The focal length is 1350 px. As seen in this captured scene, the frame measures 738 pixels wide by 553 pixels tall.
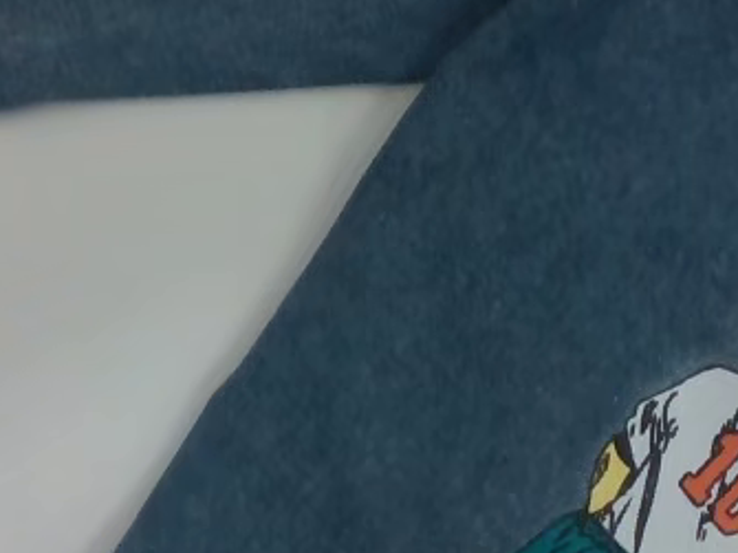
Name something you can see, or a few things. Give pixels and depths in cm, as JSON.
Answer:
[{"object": "printed leg", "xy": [543, 373], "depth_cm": 33.5}]

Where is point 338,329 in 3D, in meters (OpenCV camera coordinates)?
(-0.008, 0.013, 0.338)

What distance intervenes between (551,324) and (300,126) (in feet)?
0.280

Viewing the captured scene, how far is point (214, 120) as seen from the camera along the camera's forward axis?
35.9cm

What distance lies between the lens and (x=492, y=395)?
0.333 metres

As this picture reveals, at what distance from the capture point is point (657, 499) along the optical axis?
332 millimetres

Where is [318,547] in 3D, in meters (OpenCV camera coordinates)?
(-0.012, 0.066, 0.327)

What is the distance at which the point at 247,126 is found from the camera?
14.14 inches

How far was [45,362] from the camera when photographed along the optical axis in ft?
1.119

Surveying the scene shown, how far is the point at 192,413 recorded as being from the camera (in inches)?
13.44

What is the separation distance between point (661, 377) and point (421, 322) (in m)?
0.062

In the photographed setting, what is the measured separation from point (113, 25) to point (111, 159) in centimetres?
3.5

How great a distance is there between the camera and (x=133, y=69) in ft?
1.170

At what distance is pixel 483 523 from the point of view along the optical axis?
0.328 meters

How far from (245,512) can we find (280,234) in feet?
0.242
